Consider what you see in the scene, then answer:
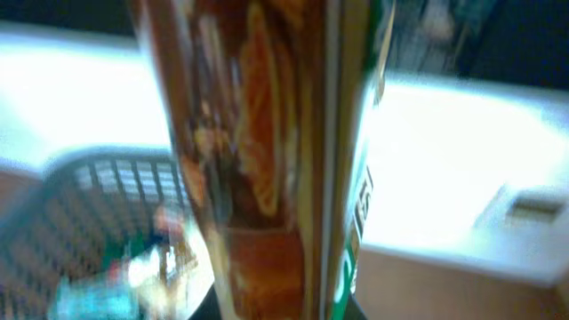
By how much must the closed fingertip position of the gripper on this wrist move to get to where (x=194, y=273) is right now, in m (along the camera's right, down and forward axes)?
(-0.153, 0.164, 0.407)

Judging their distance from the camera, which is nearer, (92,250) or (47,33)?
(92,250)

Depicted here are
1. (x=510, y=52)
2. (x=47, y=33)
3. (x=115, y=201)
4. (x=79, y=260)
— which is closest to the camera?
(x=510, y=52)

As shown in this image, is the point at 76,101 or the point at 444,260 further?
the point at 444,260

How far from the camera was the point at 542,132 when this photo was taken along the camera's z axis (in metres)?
0.452

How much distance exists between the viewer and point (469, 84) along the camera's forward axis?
1.547ft

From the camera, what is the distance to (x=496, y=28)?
425 mm

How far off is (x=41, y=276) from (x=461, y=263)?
818mm

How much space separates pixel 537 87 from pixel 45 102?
95.5cm

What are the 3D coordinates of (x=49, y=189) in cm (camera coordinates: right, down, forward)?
(-36.5, 4.8, 44.8)

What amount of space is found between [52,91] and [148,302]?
496 mm

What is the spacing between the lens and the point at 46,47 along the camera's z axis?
58.8 centimetres

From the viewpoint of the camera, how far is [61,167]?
470mm

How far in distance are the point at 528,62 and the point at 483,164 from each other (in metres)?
0.172

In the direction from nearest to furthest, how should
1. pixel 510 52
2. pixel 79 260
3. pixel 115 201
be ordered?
pixel 510 52 → pixel 79 260 → pixel 115 201

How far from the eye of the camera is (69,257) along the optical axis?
1.587 feet

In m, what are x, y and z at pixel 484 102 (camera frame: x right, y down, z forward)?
(0.334, -0.094, 0.473)

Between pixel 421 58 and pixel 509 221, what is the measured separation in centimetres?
37.5

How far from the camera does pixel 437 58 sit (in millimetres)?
461

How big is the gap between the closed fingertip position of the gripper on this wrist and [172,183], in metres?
0.482

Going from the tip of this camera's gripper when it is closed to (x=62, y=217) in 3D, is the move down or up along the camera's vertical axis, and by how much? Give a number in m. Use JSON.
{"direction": "down", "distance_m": 0.061}

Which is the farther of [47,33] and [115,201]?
[47,33]

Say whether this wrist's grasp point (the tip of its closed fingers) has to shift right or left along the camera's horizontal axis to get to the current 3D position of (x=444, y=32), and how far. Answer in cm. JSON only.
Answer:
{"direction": "right", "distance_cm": 25.0}

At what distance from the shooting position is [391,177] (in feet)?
1.836

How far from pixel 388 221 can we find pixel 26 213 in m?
0.645

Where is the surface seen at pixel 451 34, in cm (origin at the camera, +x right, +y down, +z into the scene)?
(26.0, -19.2, 43.9)

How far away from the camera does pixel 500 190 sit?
52.4cm
